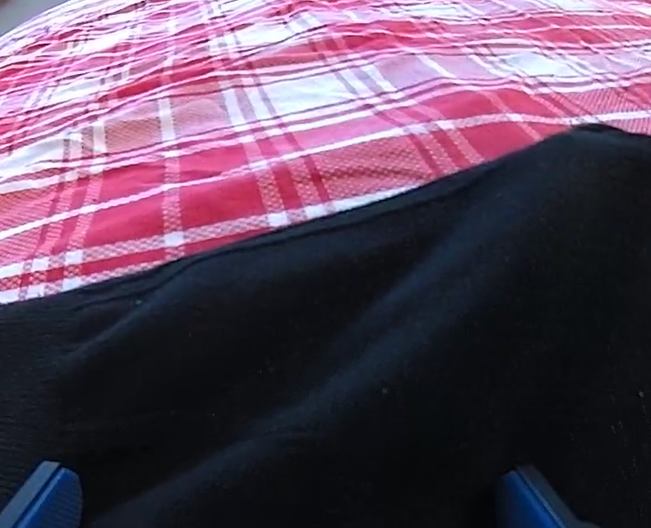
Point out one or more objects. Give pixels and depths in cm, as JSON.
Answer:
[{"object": "bed", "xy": [219, 94], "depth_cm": 27.5}, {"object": "pants", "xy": [383, 390], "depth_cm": 10.1}]

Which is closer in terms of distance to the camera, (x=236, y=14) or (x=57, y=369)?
(x=57, y=369)

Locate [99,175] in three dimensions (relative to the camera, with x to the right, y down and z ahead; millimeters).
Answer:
(-104, -44, 217)

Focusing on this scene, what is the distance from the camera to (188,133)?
242mm

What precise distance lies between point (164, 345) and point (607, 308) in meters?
0.112

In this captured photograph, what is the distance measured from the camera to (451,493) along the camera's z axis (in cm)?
9.4

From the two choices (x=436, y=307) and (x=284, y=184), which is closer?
(x=436, y=307)

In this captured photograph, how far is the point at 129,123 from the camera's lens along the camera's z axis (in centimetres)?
25.5

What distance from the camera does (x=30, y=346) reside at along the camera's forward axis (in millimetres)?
110

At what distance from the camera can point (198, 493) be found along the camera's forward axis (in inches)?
3.50

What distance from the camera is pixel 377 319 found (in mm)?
119

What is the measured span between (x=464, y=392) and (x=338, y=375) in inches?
1.10

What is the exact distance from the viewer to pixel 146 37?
1.469 ft

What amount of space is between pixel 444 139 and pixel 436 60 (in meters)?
0.111

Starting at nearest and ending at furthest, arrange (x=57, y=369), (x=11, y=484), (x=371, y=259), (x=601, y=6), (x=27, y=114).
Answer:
(x=11, y=484) → (x=57, y=369) → (x=371, y=259) → (x=27, y=114) → (x=601, y=6)

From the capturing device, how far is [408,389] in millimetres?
101

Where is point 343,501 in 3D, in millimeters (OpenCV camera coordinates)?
(4, 46, 90)

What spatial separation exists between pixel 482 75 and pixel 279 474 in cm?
25.2
